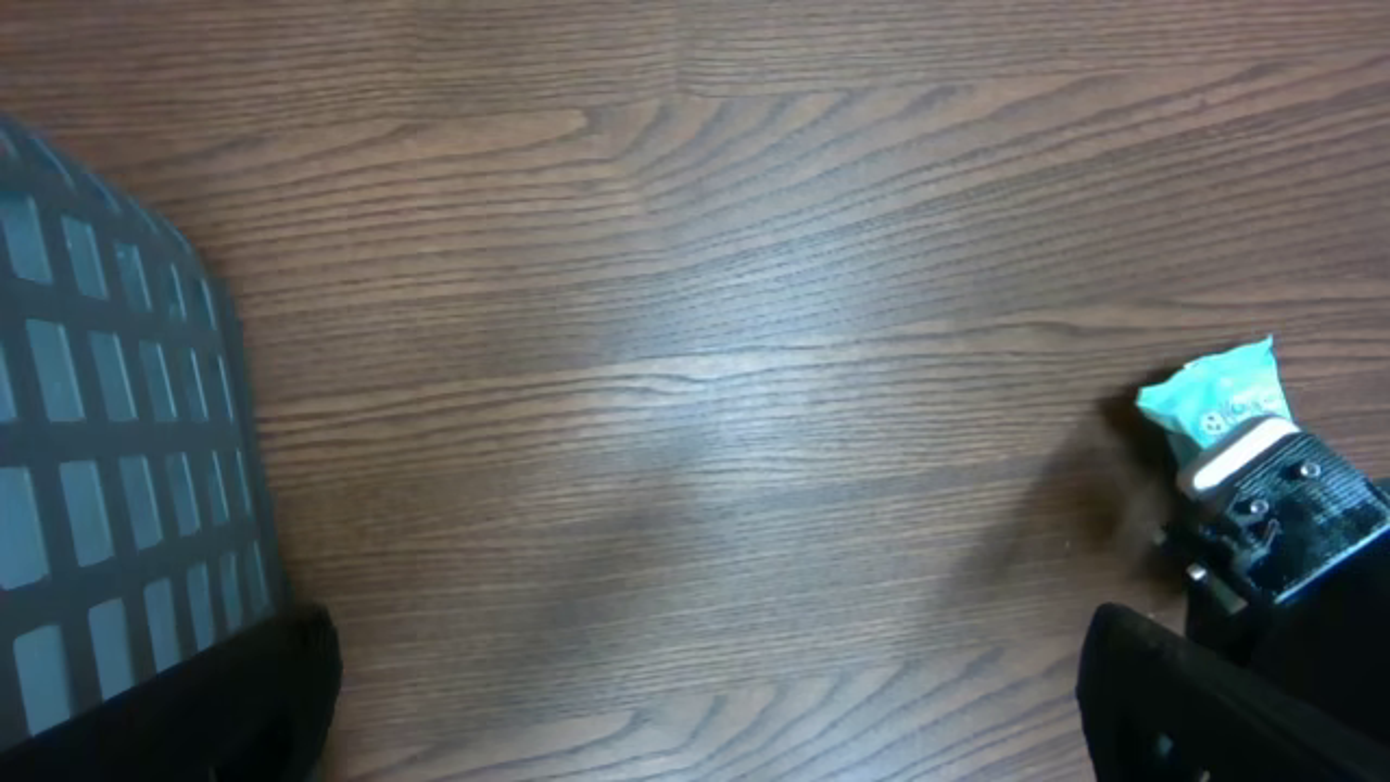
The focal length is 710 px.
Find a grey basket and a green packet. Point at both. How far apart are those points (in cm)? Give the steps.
Grey basket: pixel (142, 572), depth ≈ 19.6 cm
Green packet: pixel (1223, 389), depth ≈ 33.8 cm
Gap across the image ≈ 41.4 cm
Depth gap = 33.8 - 19.6 = 14.2 cm
Distance = sqrt(gap across the image^2 + depth gap^2) = sqrt(41.4^2 + 14.2^2) = 43.8 cm
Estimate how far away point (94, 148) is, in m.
0.309
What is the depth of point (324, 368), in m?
0.317
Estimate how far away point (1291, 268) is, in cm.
37.2
